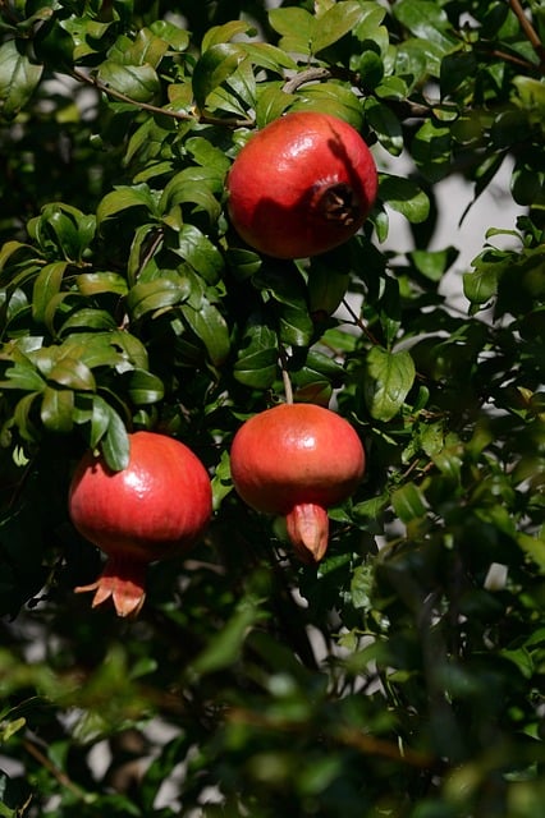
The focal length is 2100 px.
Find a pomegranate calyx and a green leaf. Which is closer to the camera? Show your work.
Pomegranate calyx: pixel (119, 587), depth ≈ 115.3 cm
Green leaf: pixel (387, 381), depth ≈ 129.3 cm
Comparison: 115.3 < 129.3
Closer: pomegranate calyx
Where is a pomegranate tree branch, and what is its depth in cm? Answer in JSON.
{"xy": [159, 109], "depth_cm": 126.9}
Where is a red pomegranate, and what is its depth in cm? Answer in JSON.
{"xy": [140, 513], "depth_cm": 110.1}
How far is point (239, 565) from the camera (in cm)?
161.6
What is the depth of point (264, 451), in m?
1.128
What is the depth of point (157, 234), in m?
1.221
